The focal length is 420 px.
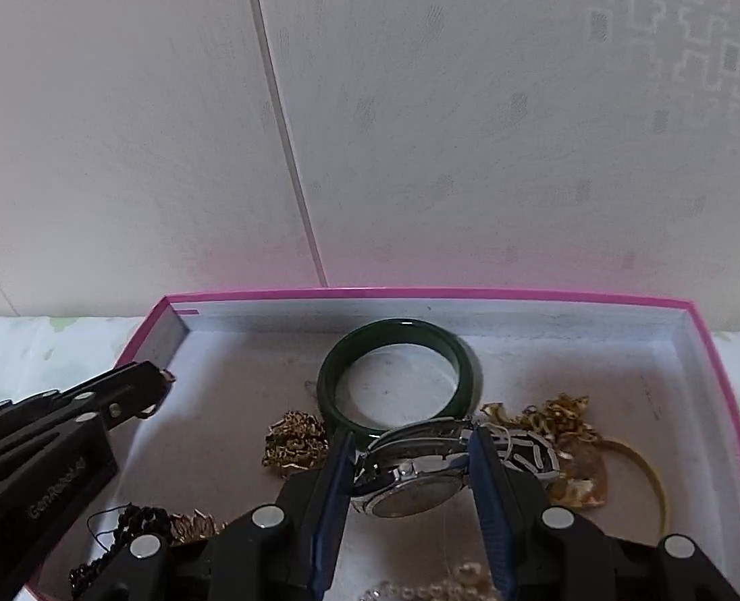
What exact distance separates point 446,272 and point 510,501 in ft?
0.459

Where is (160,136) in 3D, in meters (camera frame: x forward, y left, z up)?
(0.185, 0.110, 0.087)

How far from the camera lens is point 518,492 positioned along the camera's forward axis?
8.1 cm

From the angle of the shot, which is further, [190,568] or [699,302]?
[699,302]

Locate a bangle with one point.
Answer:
[399, 376]

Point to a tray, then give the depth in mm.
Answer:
(690, 409), 143 mm

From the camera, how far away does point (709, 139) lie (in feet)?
0.399

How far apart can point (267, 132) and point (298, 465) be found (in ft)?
0.480

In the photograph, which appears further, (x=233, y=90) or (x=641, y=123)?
(x=233, y=90)

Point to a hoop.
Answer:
[649,473]

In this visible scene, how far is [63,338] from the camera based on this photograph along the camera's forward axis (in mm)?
279

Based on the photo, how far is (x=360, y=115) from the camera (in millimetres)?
163

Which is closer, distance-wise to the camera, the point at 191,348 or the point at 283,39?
the point at 283,39

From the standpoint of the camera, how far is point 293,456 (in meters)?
0.163

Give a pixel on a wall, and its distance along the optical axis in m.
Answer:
[477, 90], 0.143 m

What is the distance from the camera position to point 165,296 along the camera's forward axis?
0.230m

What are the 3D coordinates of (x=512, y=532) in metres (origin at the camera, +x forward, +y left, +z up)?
(0.068, -0.027, -0.045)

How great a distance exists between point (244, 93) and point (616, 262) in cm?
19.1

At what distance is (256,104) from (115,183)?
0.112m

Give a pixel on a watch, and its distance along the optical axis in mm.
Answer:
(416, 484), 105 mm

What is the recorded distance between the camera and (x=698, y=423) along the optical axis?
13.6 centimetres

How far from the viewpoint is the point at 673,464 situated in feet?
0.417
